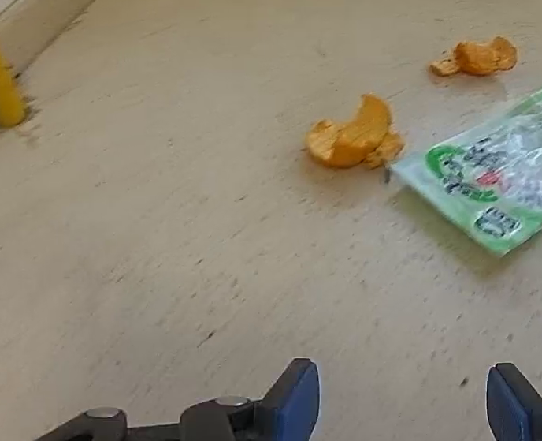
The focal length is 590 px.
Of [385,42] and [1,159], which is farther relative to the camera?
[385,42]

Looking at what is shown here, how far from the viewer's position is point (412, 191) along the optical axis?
279mm

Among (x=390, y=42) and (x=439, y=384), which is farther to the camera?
(x=390, y=42)

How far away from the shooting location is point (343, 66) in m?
0.35

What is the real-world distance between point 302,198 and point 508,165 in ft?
0.35

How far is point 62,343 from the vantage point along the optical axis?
0.24 metres

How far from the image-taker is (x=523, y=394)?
0.358ft

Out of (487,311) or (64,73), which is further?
(64,73)

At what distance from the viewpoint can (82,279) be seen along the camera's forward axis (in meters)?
0.26

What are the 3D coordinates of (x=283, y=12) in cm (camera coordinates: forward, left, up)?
(40.7, -0.5, 15.0)

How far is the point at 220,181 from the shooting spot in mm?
293

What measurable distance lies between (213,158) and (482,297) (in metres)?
0.15

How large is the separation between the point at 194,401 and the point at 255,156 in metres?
0.14

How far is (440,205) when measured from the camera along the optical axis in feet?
0.85

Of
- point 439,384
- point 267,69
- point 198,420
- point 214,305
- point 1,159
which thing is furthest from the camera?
point 267,69

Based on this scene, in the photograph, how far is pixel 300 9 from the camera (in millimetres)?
410

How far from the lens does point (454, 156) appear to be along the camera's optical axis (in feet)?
0.94

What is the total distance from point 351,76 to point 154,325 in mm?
194

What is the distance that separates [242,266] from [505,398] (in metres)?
0.16

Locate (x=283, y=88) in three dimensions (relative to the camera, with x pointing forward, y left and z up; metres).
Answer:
(0.342, -0.006, 0.077)

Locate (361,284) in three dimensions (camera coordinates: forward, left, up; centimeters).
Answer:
(24.5, -3.8, -2.7)

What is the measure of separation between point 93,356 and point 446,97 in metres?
0.24

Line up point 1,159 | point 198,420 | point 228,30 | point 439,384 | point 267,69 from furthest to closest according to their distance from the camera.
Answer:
point 228,30 > point 267,69 > point 1,159 > point 439,384 > point 198,420
